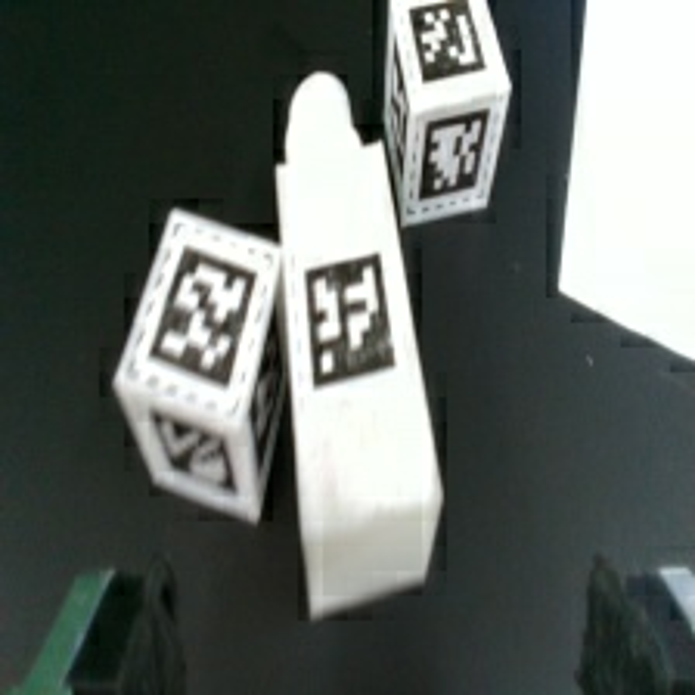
the surface at 525,594 z-depth ... 5.1 inches
extra depth of the surface at 345,79 over the surface at 41,476 ... 1.9 inches
farther one between the surface at 246,125 and the surface at 243,404 ... The surface at 246,125
dist the surface at 271,110 to the surface at 200,283 ... 3.0 inches
the surface at 271,110 range from camera ... 7.3 inches
sensor-to-surface at 200,283 distance ... 4.8 inches
